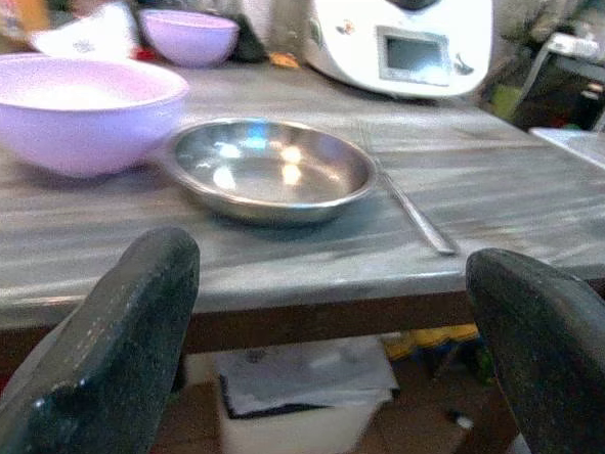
The surface at (x=555, y=312) and the steel bowl located at (x=269, y=169): distance, in mm? A rough figure will do.

Approximately 294 millimeters.

Distance from camera to the steel bowl located at (x=269, y=169): does it exceed 500 millimeters? (Y/N)

N

What's the range from the camera to the surface at (x=517, y=368), in mm? A rough figure will do.

Around 79 millimeters.

Please tell me the depth of the surface at (x=311, y=337) as seen from the camera. Use mm. A rough figure will do.

279 millimeters, roughly.

How far is the surface at (x=555, y=312) from where the picture was taken, in mm? A rough figure will do.

The surface at (x=555, y=312) sits about 68 millimeters away.

What's the as-the-crow-flies distance from the surface at (x=282, y=303) to the surface at (x=517, y=368), in mm? A rough figure will do.

Around 180 millimeters, point to point.

What's the z-distance of the surface at (x=526, y=172) from the camera, in mm? A rough figure will do.

The depth is 456 millimeters.

